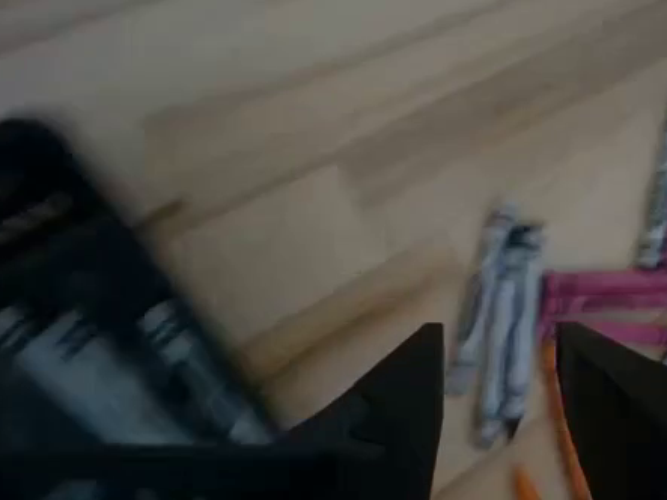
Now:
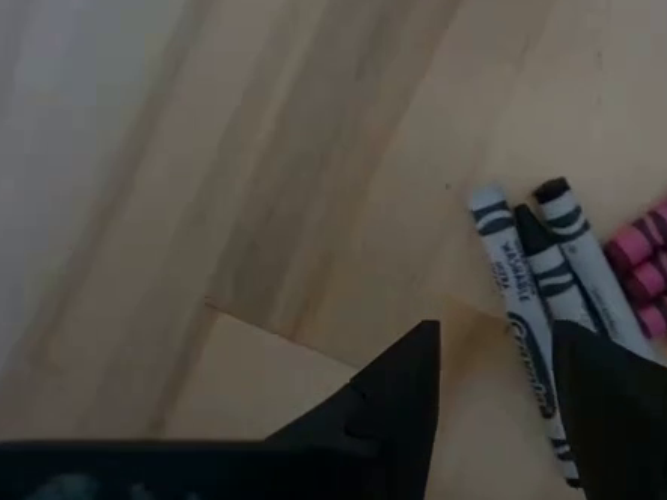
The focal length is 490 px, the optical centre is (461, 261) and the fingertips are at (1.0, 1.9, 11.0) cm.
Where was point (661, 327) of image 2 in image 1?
[542, 334]
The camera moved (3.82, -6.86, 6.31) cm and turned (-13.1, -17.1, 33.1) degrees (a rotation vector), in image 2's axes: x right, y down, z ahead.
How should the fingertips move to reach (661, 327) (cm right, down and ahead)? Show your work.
Same point in image 1: (542, 334)
Lens distortion: small
With the camera's turn undone = (542, 334) rotated by (13.1, 17.1, -33.1) degrees = (695, 121)
Shift in y = 121 − 327 = -206 px
Pixels from centre = 121 − 261 = -140 px
Depth = (focal length × move down − pixels from centre × move ahead) ÷ shift = (490 × (-6.86) − (-140) × 6.31) ÷ (-206) = (-3361.4 − (-883.4)) ÷ (-206) = -2478 ÷ (-206) = 12.0 cm
Right of the camera = (x − centre x) × depth ÷ focal length = (661 − 461) × 12.0 ÷ 490 = 4.9 cm
Down from the camera = (y − centre y) × depth ÷ focal length = (327 − 261) × 12.0 ÷ 490 = 1.6 cm
Offset = (right, down, depth) − fingertips = (4.9, 1.6, 12.0) − (1.0, 1.9, 11.0) = (3.9, -0.3, 1.0) cm
Is that point where the fingertips would close? maybe
